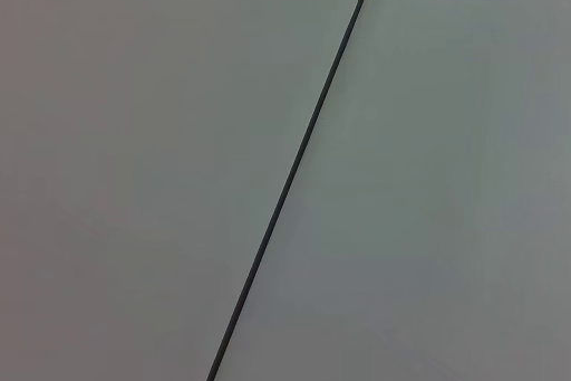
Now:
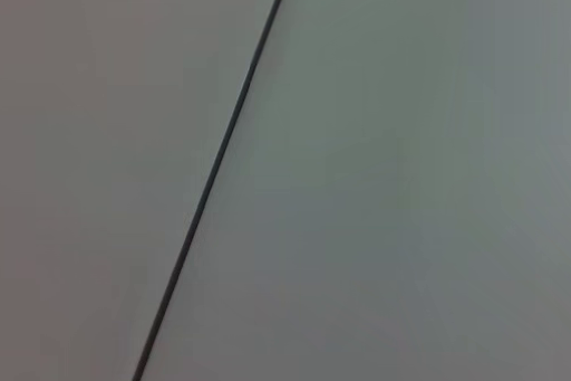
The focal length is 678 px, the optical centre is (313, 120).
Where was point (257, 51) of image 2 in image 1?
[320, 97]
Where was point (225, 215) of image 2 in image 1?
[289, 245]
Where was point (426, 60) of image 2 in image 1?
[477, 108]
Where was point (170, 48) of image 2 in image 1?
[244, 94]
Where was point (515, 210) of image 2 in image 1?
[560, 252]
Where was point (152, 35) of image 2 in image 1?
[229, 83]
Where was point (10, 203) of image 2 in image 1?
[108, 228]
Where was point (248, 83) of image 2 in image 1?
[311, 125]
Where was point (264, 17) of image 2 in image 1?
[328, 65]
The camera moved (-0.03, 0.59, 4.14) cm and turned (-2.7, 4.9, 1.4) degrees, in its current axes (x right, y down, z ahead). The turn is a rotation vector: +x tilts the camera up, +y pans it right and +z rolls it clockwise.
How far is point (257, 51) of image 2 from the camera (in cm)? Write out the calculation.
Match in image 1: (320, 97)
Lens distortion: small
Corrected for the turn = (320, 97) rotated by (2.7, -4.9, -1.4) degrees = (261, 65)
Disparity in y = 65 − 51 = 14 px
Pixels from centre = 65 − 120 = -55 px
Depth = (focal length × move down − pixels from centre × move ahead) ÷ disparity = (678 × 0.59 − (-55) × 4.14) ÷ 14 = (400.02 − (-227.7)) ÷ 14 = 627.72 ÷ 14 = 44.8 cm
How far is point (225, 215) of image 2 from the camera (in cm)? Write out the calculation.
Match in image 1: (289, 245)
Lens distortion: small
Corrected for the turn = (289, 245) rotated by (2.7, -4.9, -1.4) degrees = (234, 214)
Disparity in x = 234 − 225 = 9 px, too small to triangulate
Depth by eye ≈ 39.2 cm
